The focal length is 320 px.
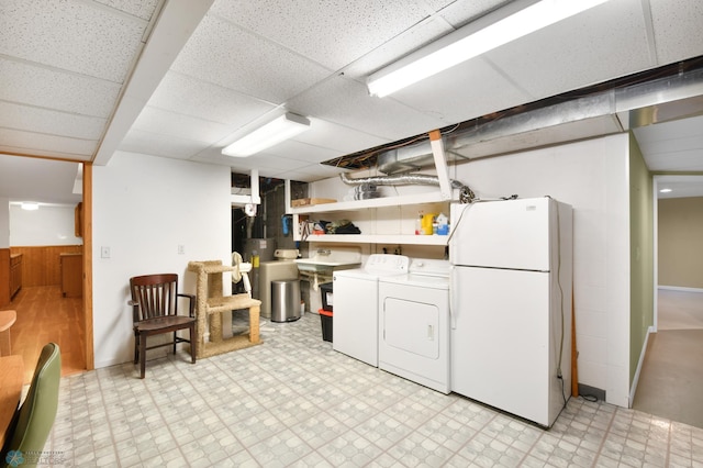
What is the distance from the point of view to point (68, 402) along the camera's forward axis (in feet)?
8.52

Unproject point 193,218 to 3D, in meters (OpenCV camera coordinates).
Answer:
(-1.92, -0.19, 3.95)

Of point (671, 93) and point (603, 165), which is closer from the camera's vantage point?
point (671, 93)

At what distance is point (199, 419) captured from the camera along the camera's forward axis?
2.36 meters

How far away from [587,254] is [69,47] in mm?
3578

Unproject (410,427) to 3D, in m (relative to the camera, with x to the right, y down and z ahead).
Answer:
(0.41, 1.35, 2.26)

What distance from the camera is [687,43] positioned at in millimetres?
1495

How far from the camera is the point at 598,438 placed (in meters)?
2.14

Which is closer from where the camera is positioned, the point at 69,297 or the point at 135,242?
the point at 135,242

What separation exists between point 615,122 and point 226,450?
11.2 feet

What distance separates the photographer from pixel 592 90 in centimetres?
218

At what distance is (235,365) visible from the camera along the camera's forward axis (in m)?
3.33

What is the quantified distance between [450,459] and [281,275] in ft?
12.3

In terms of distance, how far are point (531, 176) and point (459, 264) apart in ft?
3.73

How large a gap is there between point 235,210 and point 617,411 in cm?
644

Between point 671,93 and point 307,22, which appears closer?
point 307,22

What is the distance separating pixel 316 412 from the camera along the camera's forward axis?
8.05ft

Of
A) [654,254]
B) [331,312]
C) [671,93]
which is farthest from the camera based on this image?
[654,254]

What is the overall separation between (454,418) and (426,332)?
0.68 m

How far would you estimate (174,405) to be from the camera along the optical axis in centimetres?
255

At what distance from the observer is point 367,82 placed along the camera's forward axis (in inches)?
72.0

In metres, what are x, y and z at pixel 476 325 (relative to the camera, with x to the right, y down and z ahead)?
(0.99, 0.73, 2.58)

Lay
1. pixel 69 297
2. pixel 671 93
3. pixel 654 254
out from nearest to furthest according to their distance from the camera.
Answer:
pixel 671 93
pixel 654 254
pixel 69 297
